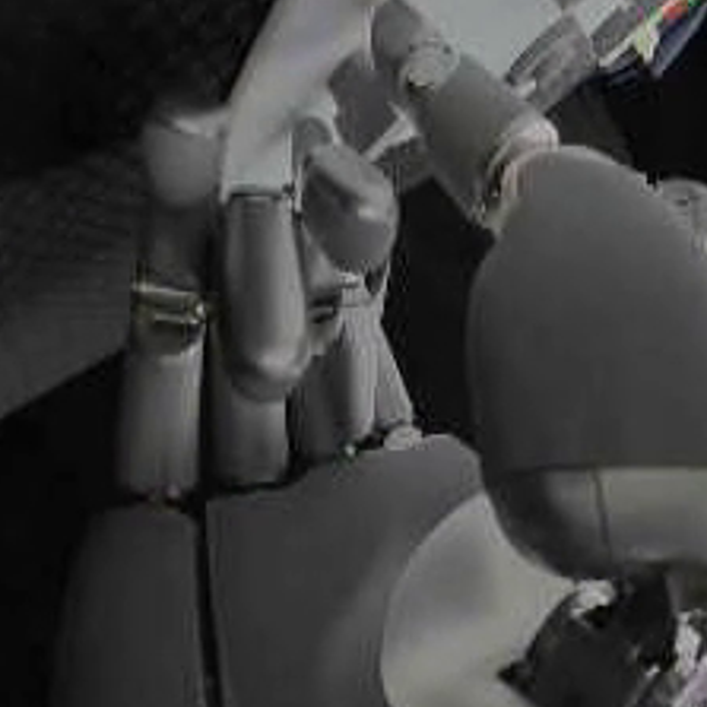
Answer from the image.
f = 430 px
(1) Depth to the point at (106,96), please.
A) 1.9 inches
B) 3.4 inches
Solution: B) 3.4 inches
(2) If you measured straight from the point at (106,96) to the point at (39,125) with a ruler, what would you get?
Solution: 0.7 inches.
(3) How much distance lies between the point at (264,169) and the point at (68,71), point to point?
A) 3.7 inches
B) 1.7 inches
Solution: A) 3.7 inches
